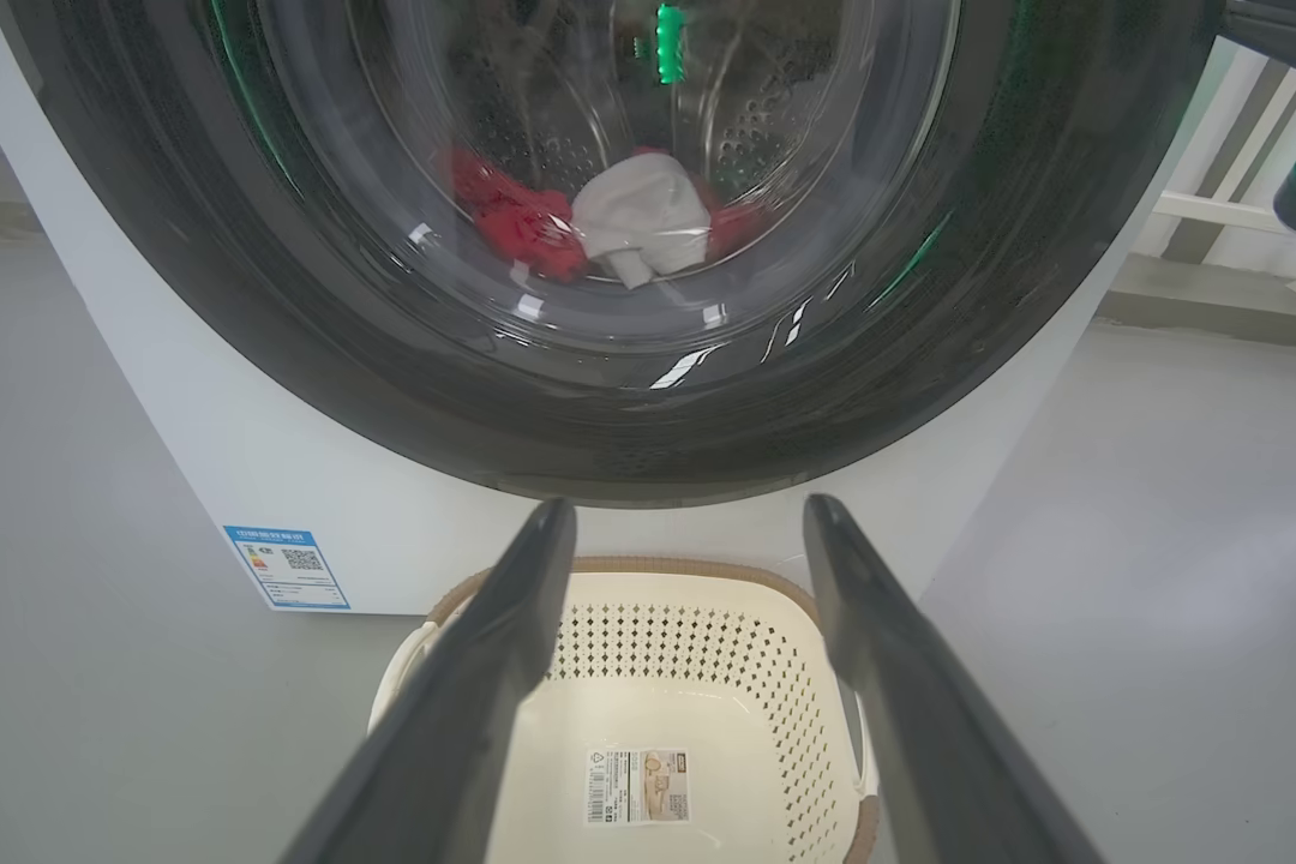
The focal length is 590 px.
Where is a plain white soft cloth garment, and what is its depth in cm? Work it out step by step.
Location: (637, 211)
Edge pixels: (585, 250), (697, 194)
Size in pixels = √((697 - 585)² + (250 - 194)²) = 125 px
True size ≈ 8.3 cm
Distance = focal length · true size / size in pixels = 590 · 8.3 / 125 = 39.2 cm
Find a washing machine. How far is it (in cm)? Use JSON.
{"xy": [654, 259], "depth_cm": 39.6}
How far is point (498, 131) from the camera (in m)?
0.364
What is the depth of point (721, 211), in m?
0.388
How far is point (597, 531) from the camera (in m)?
0.448
